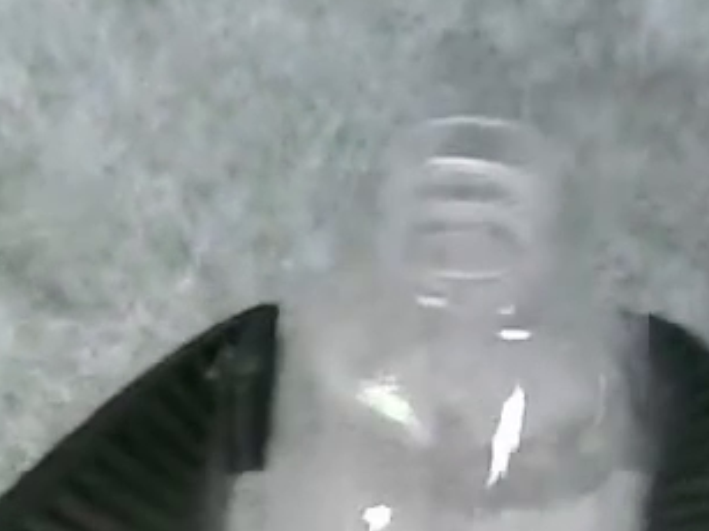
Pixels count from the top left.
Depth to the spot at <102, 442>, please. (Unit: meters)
0.104 m
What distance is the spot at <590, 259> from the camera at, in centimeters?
13.3 cm
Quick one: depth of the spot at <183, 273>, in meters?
0.139 m
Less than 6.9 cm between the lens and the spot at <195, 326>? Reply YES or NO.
NO
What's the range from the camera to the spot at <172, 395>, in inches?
4.4 in
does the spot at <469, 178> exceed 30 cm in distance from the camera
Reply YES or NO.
NO
